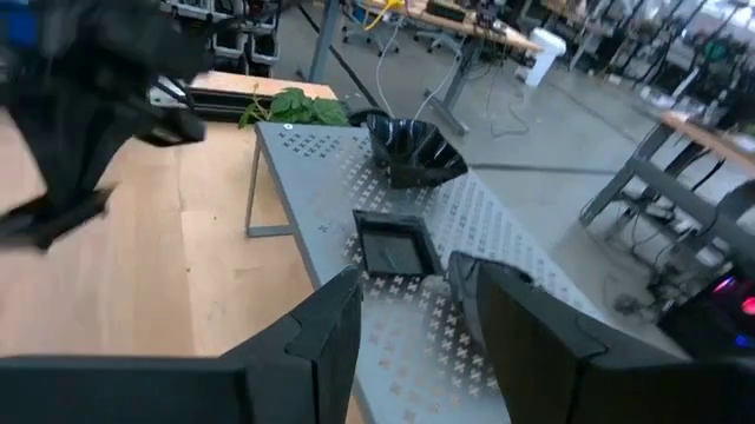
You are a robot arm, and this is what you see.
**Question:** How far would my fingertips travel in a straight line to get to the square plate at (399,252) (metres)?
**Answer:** About 0.184 m.

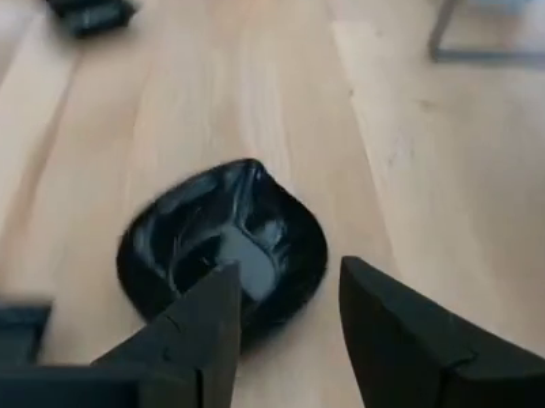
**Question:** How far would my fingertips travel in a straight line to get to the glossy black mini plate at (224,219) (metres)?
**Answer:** About 0.084 m.

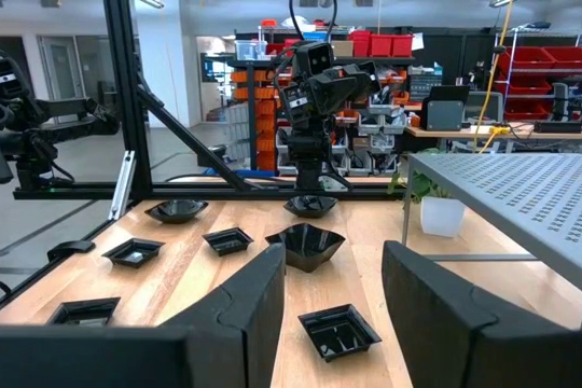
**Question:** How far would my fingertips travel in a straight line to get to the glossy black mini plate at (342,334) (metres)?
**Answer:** About 0.265 m.

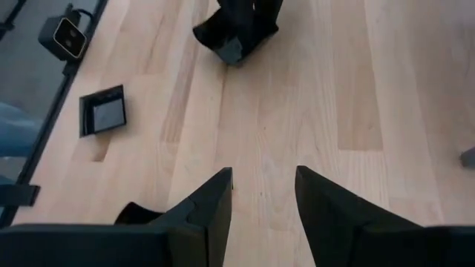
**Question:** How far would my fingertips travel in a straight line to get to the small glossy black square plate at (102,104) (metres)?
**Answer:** About 0.290 m.

